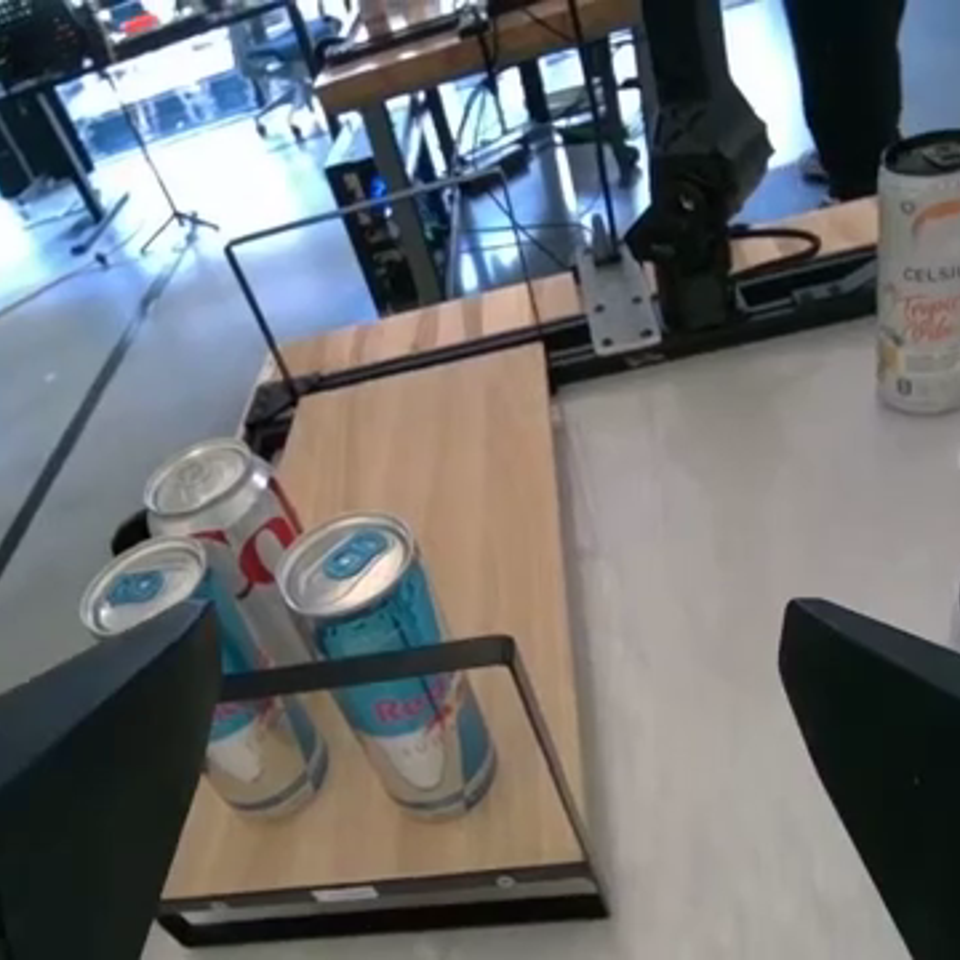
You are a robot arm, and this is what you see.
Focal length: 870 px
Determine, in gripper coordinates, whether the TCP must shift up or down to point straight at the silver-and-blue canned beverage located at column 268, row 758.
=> Down.
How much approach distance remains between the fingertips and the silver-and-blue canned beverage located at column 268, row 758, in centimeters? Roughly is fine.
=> About 22 cm.
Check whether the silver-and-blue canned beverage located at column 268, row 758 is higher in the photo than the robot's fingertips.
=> No.
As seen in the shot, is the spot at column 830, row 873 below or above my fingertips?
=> Below.
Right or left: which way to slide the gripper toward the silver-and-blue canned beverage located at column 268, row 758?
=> Left.
